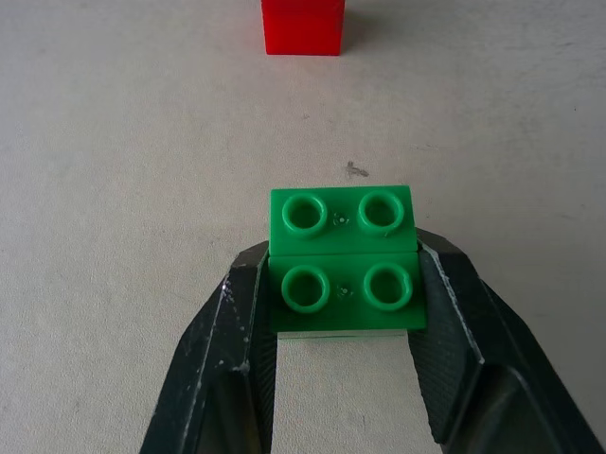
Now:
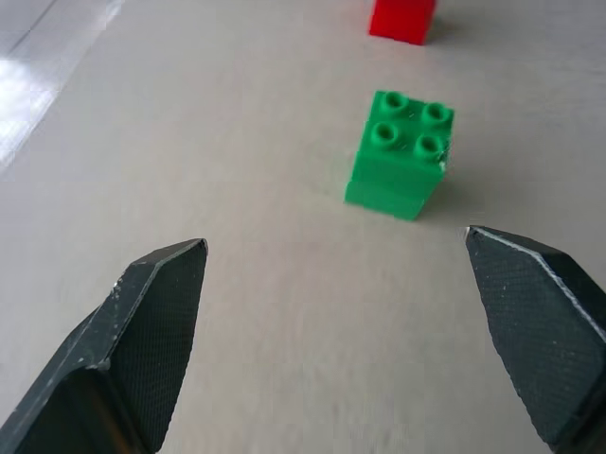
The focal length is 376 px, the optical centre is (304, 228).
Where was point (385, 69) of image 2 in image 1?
[284, 100]
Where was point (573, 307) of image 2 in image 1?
on the gripper
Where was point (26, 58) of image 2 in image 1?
out of view
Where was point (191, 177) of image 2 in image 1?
[39, 339]
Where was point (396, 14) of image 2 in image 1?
[278, 23]
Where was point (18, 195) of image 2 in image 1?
out of view
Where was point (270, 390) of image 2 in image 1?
out of view
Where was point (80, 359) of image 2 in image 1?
on the gripper
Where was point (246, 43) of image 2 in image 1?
[90, 105]
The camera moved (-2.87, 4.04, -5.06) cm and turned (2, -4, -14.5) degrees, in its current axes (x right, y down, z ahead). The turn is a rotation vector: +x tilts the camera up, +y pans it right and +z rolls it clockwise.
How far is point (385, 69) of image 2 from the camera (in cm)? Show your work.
Same point in image 1: (284, 100)
Lens distortion: small
With the camera's turn undone = (284, 100) rotated by (-2, 4, 14.5) degrees = (341, 117)
Disparity in y = 117 - 69 = 48 px
Pixels from centre = 117 - 228 = -111 px
Depth = (focal length × move down - pixels from centre × move ahead) / disparity = (376 × 4.04 - (-111) × (-5.06)) / 48 = (1519.04 - 561.66) / 48 = 957.38 / 48 = 19.9 cm
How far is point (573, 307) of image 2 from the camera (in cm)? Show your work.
Same point in image 1: it moves with the camera, so can't triangulate
Depth by eye ≈ 6.2 cm
